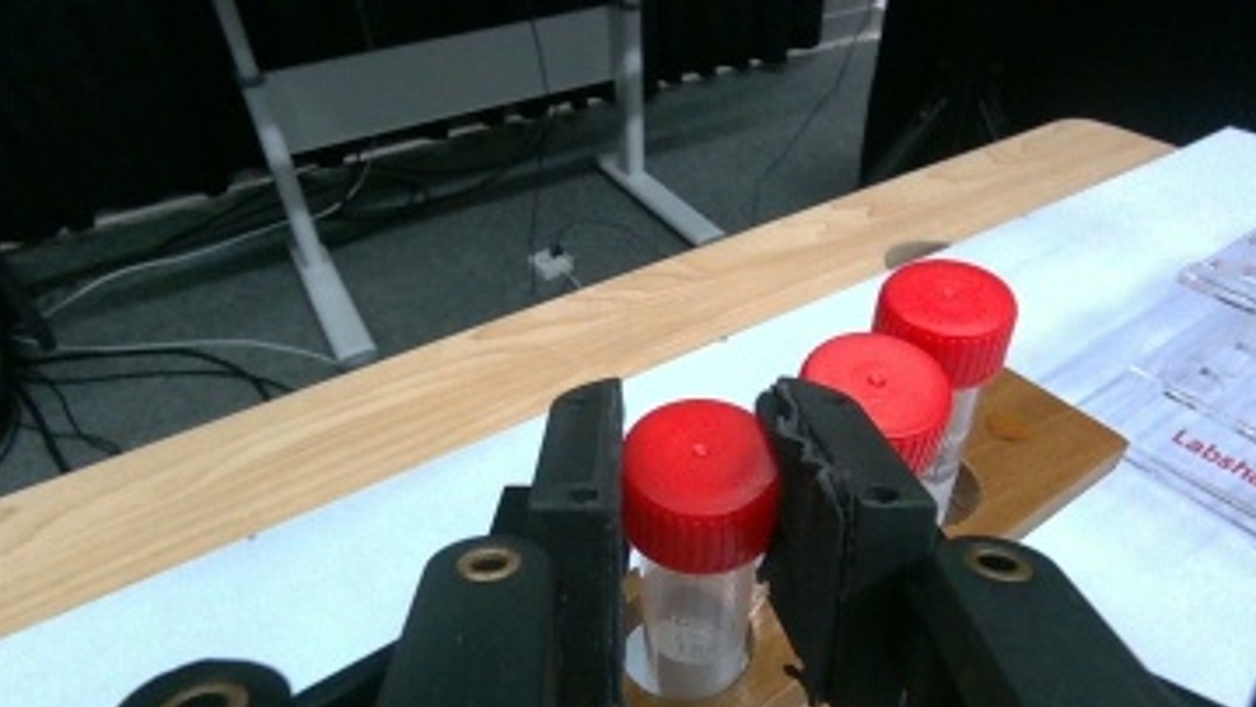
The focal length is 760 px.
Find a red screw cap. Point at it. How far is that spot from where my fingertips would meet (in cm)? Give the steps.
Where the fingertips would meet: pixel (691, 472), depth ~ 11.4 cm
Red screw cap: pixel (869, 365), depth ~ 9.3 cm
Ahead = object depth - fingertip depth = 9.3 - 11.4 = -2.1 cm
Right of the fingertips ~ 2.0 cm
Down from the fingertips ~ -1.4 cm
Total distance = sqrt(ahead**2 + right**2 + down**2) = sqrt((-2.1)**2 + 2.0**2 + (-1.4)**2) = 3.2 cm
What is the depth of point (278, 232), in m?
1.699
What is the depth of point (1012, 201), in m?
0.458
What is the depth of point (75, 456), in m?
1.186
